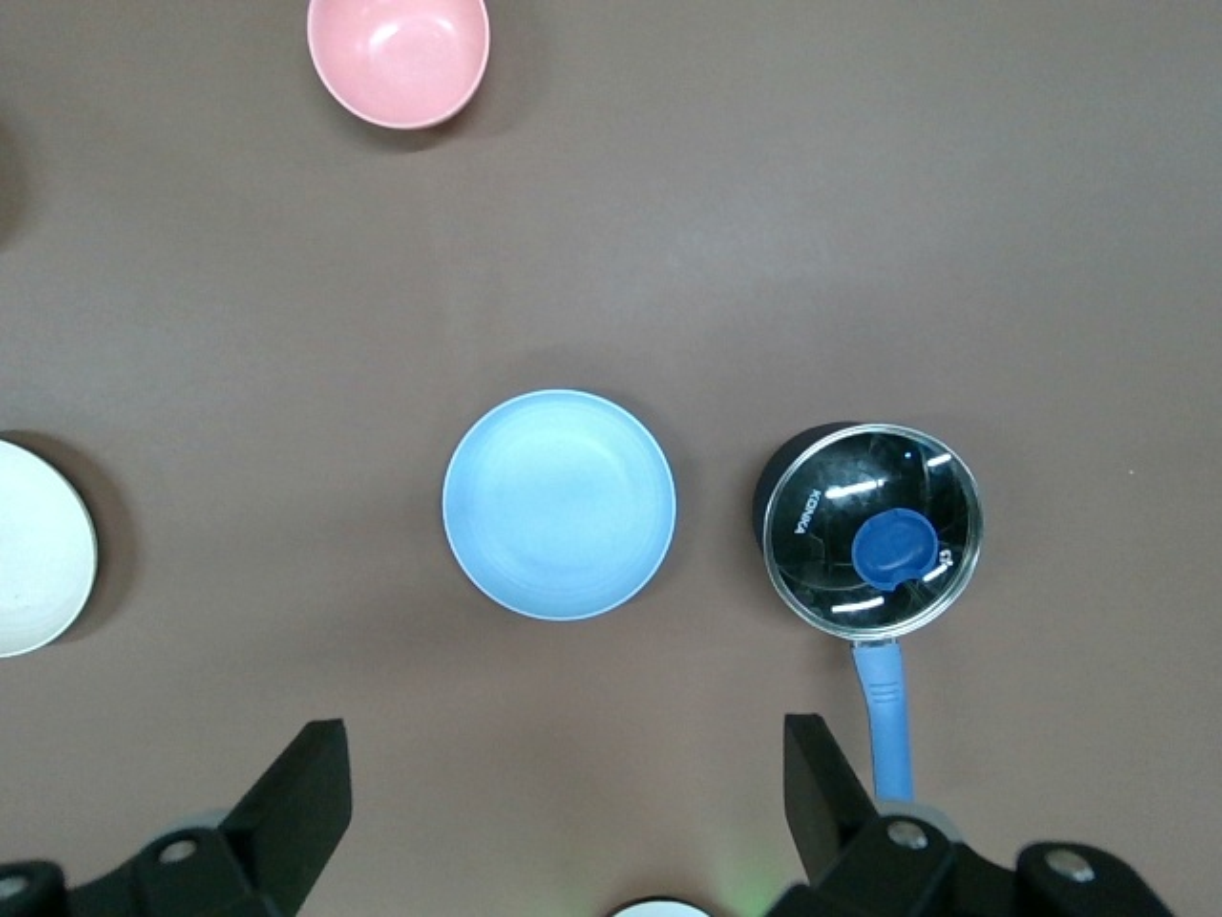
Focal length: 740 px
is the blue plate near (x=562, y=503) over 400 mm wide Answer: no
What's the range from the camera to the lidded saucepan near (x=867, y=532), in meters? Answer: Its depth is about 0.548 m.
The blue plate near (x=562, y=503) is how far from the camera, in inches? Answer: The blue plate near (x=562, y=503) sits about 25.8 in away.
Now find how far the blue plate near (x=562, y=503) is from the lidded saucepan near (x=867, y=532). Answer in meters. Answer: Around 0.259 m.
